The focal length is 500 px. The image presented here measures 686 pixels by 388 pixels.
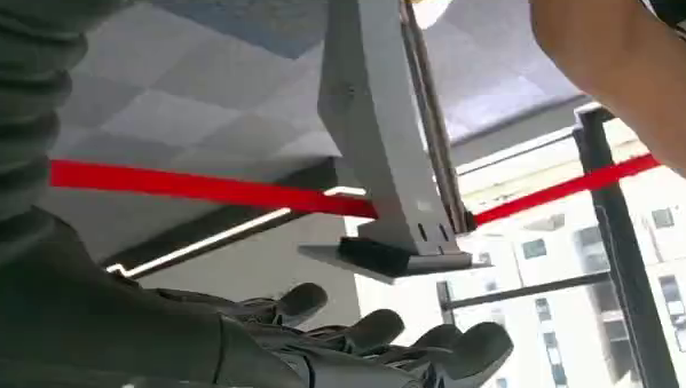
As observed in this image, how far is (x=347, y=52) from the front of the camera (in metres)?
1.43

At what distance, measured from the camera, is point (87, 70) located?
6.443ft

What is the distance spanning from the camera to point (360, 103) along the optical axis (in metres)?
1.37

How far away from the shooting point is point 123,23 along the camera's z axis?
174.8cm

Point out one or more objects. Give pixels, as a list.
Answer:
- stand (389, 135)

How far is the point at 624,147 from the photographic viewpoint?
3.19 meters
